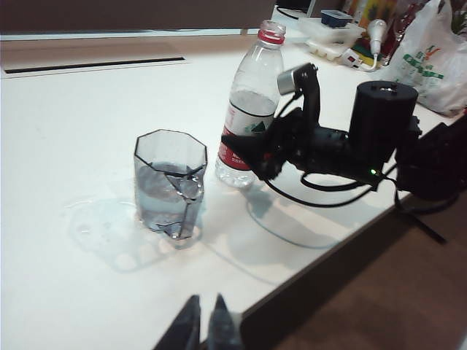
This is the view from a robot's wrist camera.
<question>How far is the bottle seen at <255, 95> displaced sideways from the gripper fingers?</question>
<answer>right 0.025 metres</answer>
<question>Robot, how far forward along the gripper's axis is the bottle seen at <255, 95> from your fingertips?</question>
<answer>0.318 metres</answer>
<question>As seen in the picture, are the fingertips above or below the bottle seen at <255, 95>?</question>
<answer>below</answer>
